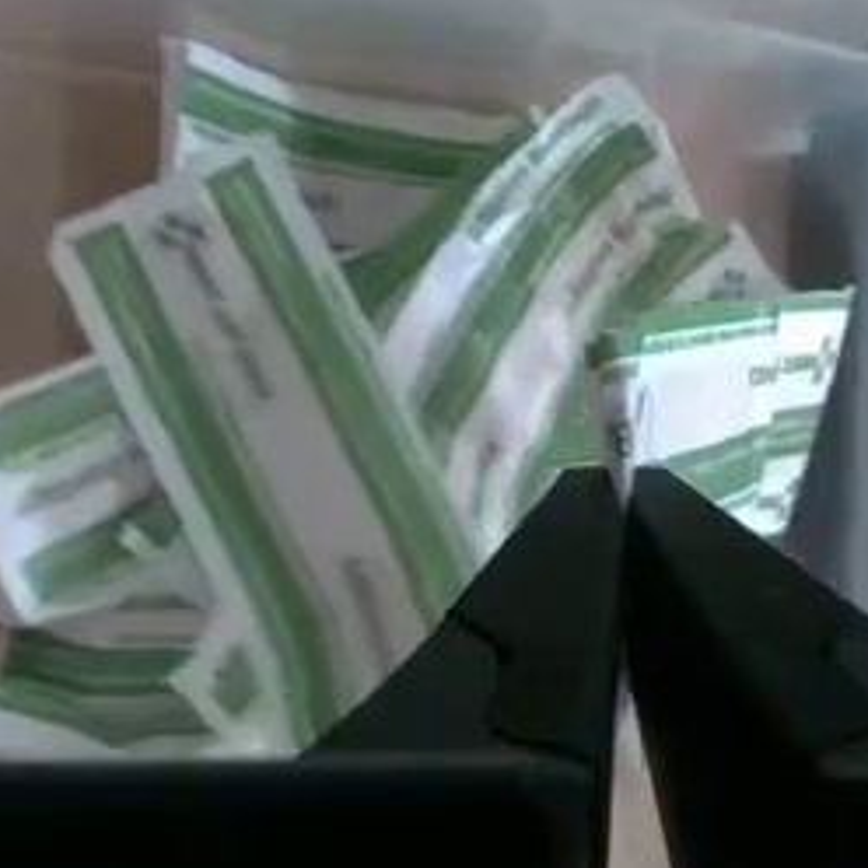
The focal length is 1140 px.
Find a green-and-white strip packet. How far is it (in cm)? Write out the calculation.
Pixel: (215, 309)
Edge pixels: (161, 485), (396, 395)
Apparent span = √((396 - 161)² + (485 - 395)²) = 252 px
True span ≈ 3.3 cm
Depth = focal length × true span / apparent span = 1140 × 3.3 / 252 = 14.9 cm
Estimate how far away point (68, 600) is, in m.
0.141
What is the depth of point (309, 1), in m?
0.163
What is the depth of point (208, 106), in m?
0.156
